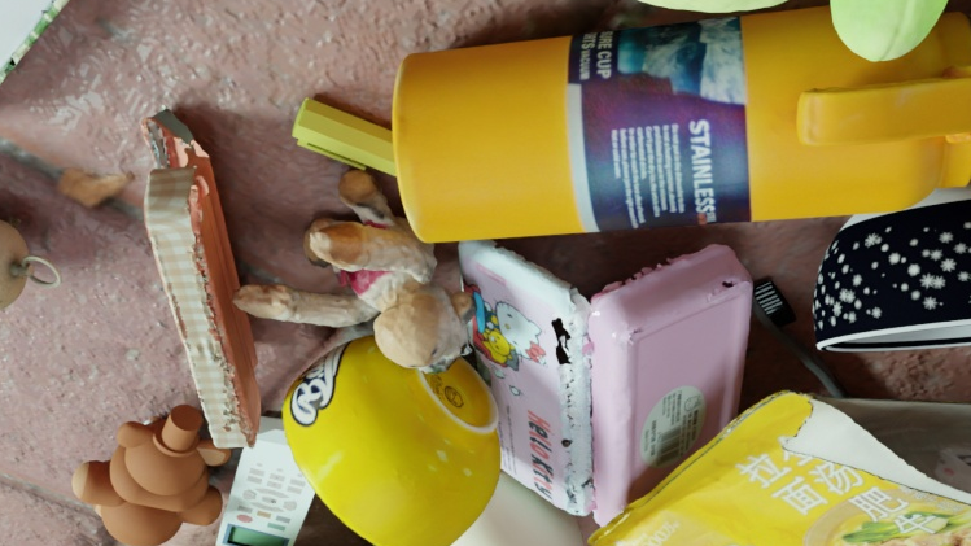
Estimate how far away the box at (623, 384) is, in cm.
59.2
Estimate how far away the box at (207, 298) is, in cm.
57.1
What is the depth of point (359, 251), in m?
0.513
